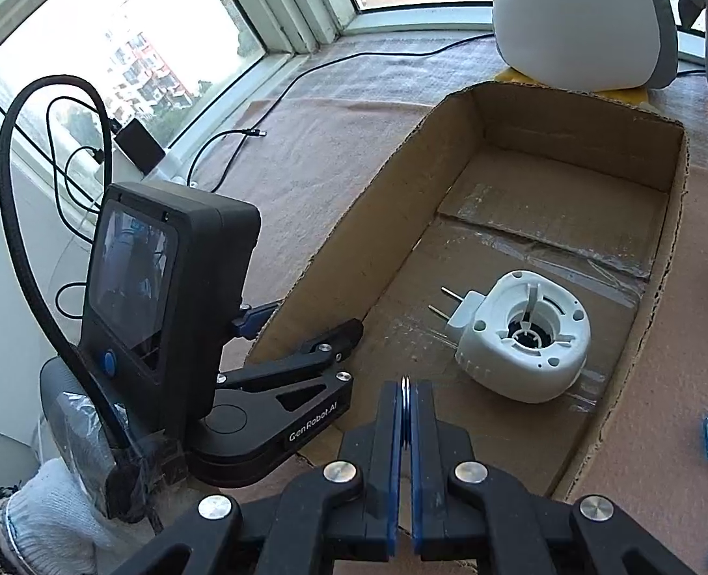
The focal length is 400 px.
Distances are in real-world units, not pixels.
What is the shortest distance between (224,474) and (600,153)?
0.29 meters

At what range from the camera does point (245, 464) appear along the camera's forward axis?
0.441 feet

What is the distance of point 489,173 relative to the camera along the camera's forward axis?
28.0 centimetres

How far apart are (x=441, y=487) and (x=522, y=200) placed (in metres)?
0.23

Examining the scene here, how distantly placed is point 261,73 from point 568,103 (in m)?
0.48

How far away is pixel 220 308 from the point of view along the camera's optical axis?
0.423 ft

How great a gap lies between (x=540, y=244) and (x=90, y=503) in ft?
0.88

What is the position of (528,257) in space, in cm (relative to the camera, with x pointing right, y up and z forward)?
(10.8, 1.9, 23.4)

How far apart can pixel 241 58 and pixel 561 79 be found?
476mm

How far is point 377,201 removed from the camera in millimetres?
246

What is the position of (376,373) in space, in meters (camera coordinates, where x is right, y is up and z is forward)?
(0.013, -0.052, 0.240)

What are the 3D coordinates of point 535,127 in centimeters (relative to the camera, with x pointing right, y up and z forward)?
(12.9, 11.8, 25.5)

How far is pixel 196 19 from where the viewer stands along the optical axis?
46.0 cm

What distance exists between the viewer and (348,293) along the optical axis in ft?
0.82

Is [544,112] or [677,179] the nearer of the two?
[677,179]

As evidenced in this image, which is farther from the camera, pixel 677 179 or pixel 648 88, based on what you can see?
pixel 648 88

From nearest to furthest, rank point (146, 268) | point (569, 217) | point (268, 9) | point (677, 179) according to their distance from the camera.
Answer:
point (146, 268), point (677, 179), point (569, 217), point (268, 9)

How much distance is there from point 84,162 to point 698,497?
0.62m

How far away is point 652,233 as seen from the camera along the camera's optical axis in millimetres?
200

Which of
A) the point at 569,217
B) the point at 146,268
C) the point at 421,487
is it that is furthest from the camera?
the point at 569,217

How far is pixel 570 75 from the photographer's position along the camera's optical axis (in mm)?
276

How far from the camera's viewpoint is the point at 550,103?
22.8cm
